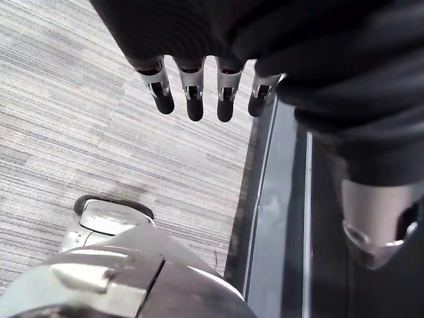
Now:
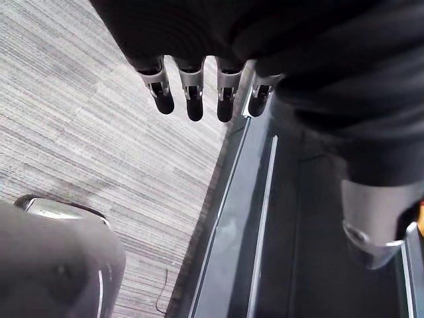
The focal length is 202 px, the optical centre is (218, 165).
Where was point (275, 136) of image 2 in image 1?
hidden
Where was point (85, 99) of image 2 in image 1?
[116, 102]
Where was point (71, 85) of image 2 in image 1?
[102, 92]
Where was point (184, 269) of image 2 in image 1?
[232, 250]
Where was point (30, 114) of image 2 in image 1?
[73, 125]
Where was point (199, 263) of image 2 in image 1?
[245, 242]
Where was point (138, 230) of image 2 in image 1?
[183, 217]
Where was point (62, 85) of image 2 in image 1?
[94, 93]
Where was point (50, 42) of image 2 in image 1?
[77, 55]
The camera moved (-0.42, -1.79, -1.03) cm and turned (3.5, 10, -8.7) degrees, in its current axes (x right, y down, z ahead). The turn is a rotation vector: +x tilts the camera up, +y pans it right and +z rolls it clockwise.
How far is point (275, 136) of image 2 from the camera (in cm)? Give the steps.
Same point in image 1: hidden, so can't triangulate
Depth ≈ 79.4 cm
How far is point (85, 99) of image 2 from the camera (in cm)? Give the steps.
Same point in image 1: (116, 102)
Lens distortion: small
Without the rotation = (116, 102) rotated by (-3.5, -10, 8.7) degrees = (81, 91)
Parallax in y = 91 - 99 = -8 px, too small to triangulate
Depth ≈ 56.2 cm
